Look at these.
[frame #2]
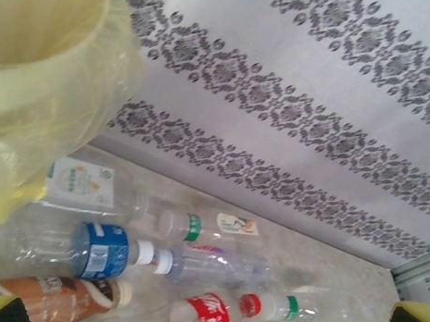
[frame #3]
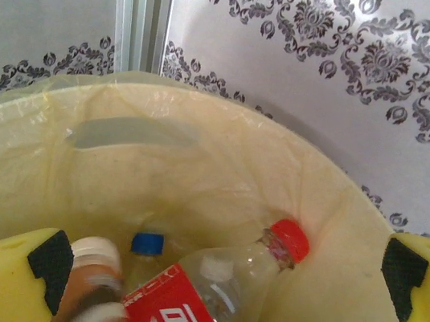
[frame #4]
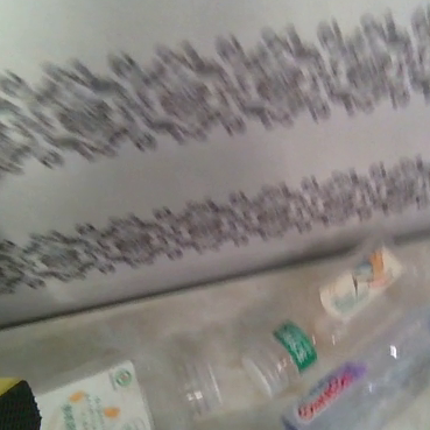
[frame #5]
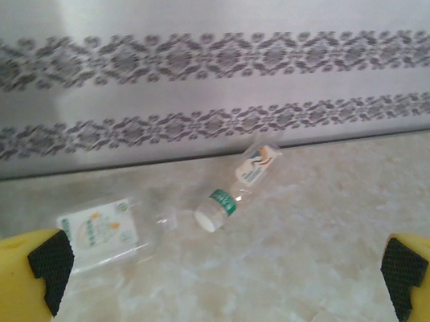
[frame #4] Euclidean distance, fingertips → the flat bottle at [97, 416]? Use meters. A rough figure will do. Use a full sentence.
From the end effector fingertips to the flat bottle at [97, 416] it is 0.27 m.
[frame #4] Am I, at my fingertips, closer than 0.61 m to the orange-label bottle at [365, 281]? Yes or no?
Yes
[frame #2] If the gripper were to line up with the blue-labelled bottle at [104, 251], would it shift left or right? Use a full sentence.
To grasp the blue-labelled bottle at [104, 251], the jaws have to slide left.
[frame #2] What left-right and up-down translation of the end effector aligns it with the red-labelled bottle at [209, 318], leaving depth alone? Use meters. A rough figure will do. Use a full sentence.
The gripper is lined up with the red-labelled bottle at [209, 318] once it moves 0.00 m right and 0.26 m down.
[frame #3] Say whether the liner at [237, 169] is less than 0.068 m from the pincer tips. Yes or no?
No
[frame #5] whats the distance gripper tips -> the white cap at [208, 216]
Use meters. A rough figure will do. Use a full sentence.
The straight-line distance between the gripper tips and the white cap at [208, 216] is 0.34 m.
